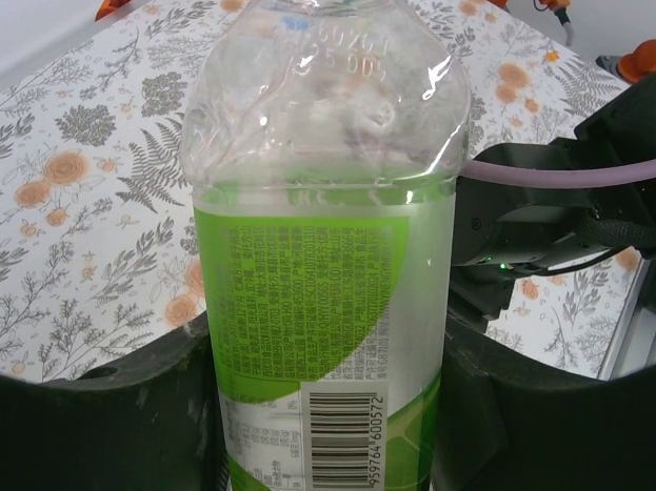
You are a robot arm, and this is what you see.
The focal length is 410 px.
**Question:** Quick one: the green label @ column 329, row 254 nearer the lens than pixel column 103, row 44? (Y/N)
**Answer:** Y

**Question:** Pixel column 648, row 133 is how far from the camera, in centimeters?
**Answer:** About 20.1 cm.

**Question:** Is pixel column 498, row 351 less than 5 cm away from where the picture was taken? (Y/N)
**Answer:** N

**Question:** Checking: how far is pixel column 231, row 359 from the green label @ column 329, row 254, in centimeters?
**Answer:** My estimate is 3.0 cm.

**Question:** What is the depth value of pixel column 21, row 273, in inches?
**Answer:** It's 15.0 in away.

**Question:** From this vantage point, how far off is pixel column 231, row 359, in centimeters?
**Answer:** Looks like 8.1 cm.

